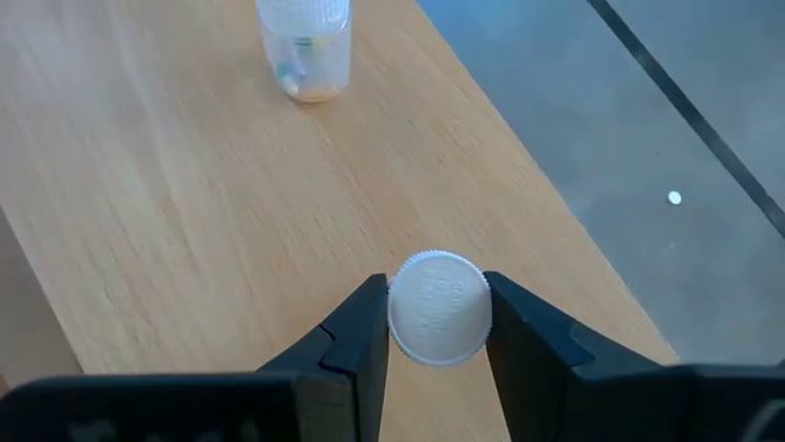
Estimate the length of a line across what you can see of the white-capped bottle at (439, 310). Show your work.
True span ≈ 2.7 cm
Endpoints: (439, 251), (439, 365)
Apparent span = 365 - 251 = 114 px
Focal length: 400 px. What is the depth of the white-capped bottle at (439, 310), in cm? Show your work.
Distance from the camera = focal length · true span / apparent span = 400 · 2.7 / 114 = 9.5 cm
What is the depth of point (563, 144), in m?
1.37
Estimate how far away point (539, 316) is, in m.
0.08
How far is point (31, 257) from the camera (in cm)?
14.6
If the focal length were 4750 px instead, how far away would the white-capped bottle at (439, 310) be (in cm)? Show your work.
Distance from the camera = focal length · true span / apparent span = 4750 · 2.7 / 114 = 112.5 cm
